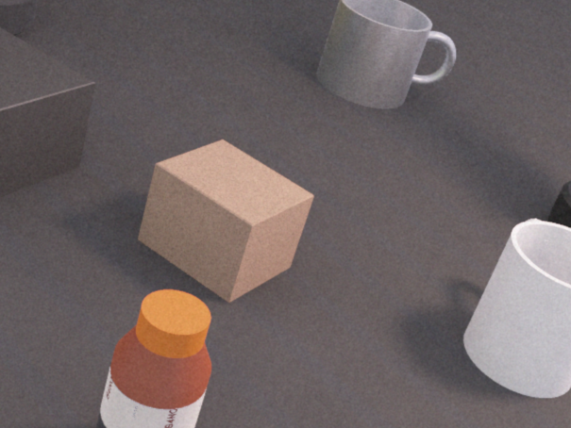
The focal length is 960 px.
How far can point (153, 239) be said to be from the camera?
600 millimetres

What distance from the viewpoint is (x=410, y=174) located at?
31.21 inches

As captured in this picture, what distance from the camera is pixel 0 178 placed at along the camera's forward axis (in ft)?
1.959

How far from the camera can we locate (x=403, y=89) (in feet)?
2.941

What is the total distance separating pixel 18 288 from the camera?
1.765ft

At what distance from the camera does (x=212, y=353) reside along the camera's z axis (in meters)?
0.536

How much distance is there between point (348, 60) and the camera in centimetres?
87.3

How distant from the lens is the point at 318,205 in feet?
2.321

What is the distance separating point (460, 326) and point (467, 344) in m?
0.023

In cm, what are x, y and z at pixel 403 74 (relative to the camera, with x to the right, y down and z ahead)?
(10.8, -12.8, 88.3)

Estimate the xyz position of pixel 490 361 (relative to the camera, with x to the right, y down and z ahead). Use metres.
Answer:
(0.125, 0.090, 0.583)

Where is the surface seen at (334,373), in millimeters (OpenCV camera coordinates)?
(28, 91, 549)

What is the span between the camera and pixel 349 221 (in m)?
0.701
